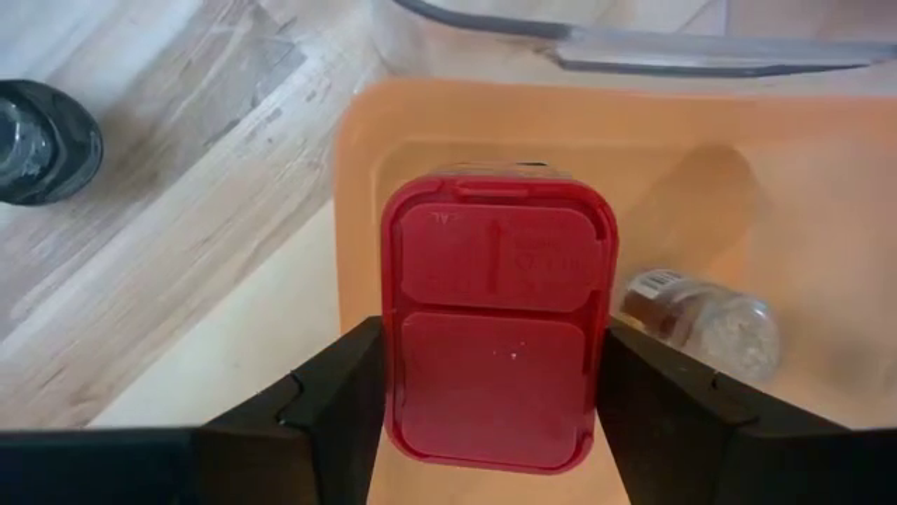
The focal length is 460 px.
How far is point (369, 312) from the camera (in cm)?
18.8
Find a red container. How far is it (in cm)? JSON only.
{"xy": [499, 257], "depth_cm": 9.3}
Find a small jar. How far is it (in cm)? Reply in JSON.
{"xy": [698, 316], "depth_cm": 15.6}
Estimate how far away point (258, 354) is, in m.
0.184
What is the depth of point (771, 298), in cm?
21.3
